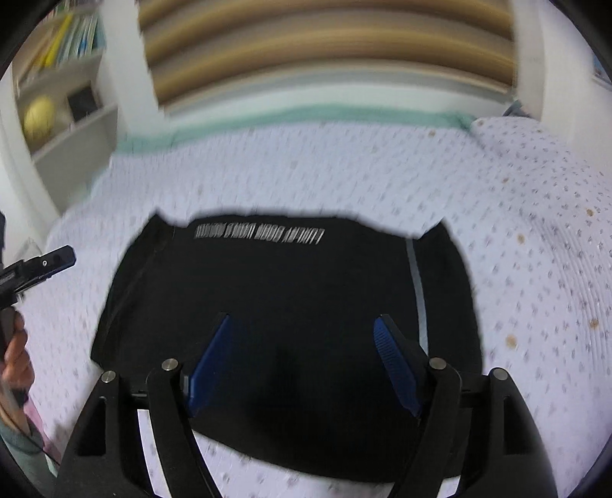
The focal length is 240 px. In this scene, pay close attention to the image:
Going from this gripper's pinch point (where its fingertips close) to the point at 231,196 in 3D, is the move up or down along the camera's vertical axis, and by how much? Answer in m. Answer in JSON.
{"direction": "up", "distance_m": 0.168}

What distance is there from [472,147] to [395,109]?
0.927 ft

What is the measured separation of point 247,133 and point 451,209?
2.059 feet

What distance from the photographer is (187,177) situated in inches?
23.03

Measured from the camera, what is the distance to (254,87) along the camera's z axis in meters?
0.64

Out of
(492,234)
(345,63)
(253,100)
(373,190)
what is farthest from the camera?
(253,100)

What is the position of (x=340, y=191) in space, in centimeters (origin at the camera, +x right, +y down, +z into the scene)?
(7.0, -12.7, 44.7)

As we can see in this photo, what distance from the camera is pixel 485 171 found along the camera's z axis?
417 millimetres

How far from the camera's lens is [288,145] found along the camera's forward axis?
23.25 inches

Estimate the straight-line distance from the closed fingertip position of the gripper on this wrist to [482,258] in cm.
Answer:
32.4

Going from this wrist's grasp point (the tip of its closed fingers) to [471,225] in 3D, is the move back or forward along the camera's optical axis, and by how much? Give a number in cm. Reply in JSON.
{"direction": "forward", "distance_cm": 21.0}

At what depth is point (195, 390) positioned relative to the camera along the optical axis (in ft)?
0.20

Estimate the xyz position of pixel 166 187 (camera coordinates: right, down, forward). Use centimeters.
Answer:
(-40.4, -20.1, 58.1)

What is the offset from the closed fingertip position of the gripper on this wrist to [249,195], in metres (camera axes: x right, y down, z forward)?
(-0.120, -0.165, 0.354)

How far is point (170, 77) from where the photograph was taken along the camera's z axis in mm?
584

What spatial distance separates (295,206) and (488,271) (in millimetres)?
356

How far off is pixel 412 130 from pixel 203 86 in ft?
2.35

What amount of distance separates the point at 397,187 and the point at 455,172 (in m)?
0.17

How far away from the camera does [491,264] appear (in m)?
0.28

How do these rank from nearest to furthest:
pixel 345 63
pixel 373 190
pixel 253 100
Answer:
pixel 373 190
pixel 345 63
pixel 253 100

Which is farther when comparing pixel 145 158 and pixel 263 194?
pixel 145 158

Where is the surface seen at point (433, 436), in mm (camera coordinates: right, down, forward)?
(34, 47, 41)

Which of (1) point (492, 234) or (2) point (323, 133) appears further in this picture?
(2) point (323, 133)

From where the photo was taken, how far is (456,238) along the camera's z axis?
0.33 m

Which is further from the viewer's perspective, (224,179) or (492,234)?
(224,179)

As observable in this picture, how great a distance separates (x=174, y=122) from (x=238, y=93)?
33.0cm

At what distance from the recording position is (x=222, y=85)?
0.62 m
